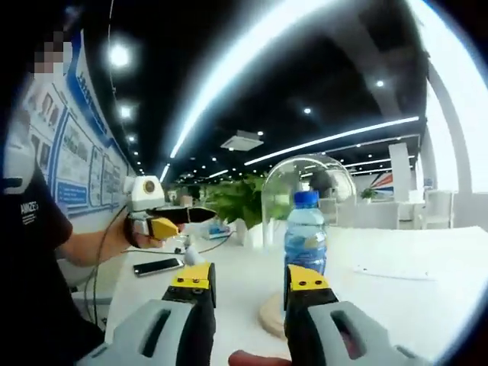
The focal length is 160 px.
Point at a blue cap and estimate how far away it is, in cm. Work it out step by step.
Position in the image: (307, 197)
Endpoints: (293, 198), (318, 197)
Apparent span = √((318 - 293)² + (198 - 197)²) = 25 px
Actual span ≈ 3.8 cm
Distance from the camera = focal length · actual span / apparent span = 160 · 3.8 / 25 = 24.3 cm
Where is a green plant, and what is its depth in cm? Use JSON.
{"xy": [368, 194], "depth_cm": 300.1}
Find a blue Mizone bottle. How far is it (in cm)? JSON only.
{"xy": [306, 248], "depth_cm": 20.9}
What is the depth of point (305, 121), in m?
3.298
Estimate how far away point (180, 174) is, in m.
5.717
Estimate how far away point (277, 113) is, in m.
3.158
